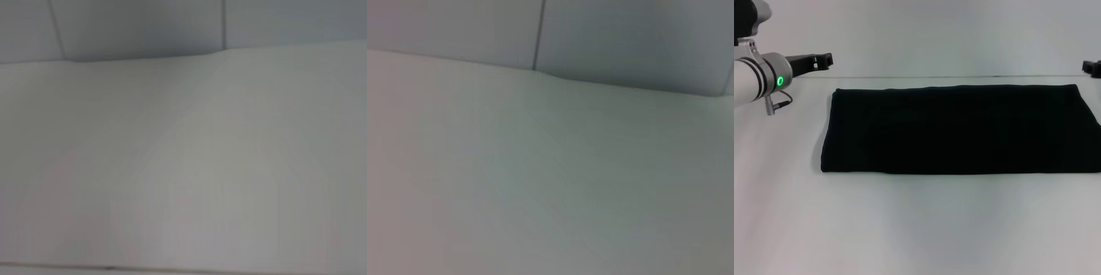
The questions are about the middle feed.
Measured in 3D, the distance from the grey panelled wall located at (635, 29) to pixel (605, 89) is 112 mm.
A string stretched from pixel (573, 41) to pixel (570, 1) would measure 66 mm.
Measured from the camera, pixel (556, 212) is 426 mm away.
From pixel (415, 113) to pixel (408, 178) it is 147 mm.
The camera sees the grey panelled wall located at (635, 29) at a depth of 729 mm.
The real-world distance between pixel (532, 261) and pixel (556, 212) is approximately 73 mm.
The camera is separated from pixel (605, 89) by 760 mm.
